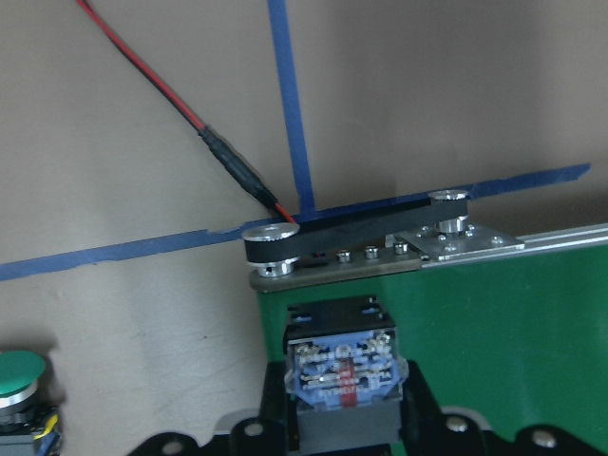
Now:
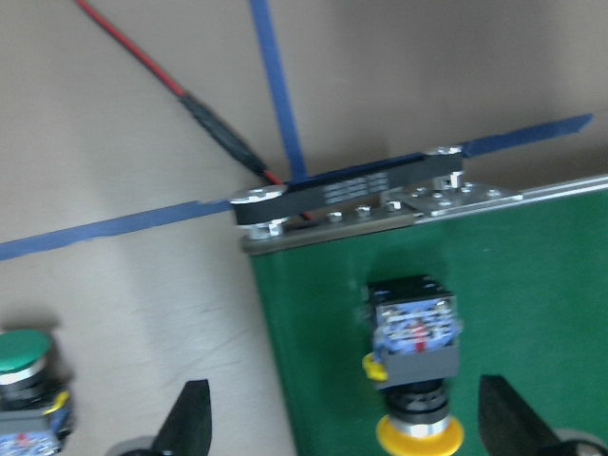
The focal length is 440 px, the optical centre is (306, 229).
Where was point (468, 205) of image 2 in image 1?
[473, 252]
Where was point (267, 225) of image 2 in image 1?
[279, 264]
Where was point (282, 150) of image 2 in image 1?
[294, 184]
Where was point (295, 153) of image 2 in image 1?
[306, 187]
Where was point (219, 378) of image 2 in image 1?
[212, 406]
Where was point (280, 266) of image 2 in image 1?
[288, 303]
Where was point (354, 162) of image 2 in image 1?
[361, 200]
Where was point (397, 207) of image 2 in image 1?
[405, 250]
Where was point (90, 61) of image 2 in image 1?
[109, 89]
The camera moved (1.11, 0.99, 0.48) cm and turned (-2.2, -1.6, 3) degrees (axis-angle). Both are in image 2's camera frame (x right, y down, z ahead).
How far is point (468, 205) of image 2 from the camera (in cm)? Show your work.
Match in image 1: (473, 252)
Lens distortion: small
Without the rotation = (473, 252) rotated by (2.2, 1.6, -3) degrees = (488, 226)
Shift in y = 226 - 205 = 21 px
Pixels from centre = 226 - 229 = -3 px
Depth = (focal length * move down - pixels from centre * move ahead) / shift = (440 * 0.99 - (-3) * 0.48) / 21 = (435.6 - (-1.44)) / 21 = 437.04 / 21 = 20.8 cm
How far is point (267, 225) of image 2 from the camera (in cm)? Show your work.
Match in image 1: (279, 264)
Lens distortion: small
Without the rotation = (279, 264) rotated by (2.2, 1.6, -3) degrees = (293, 248)
Shift in x = 293 - 267 = 26 px
Pixels from centre = 293 - 306 = -13 px
Depth = (focal length * move right - pixels from centre * move ahead) / shift = (440 * 1.11 - (-13) * 0.48) / 26 = (488.4 - (-6.24)) / 26 = 494.64 / 26 = 19.0 cm
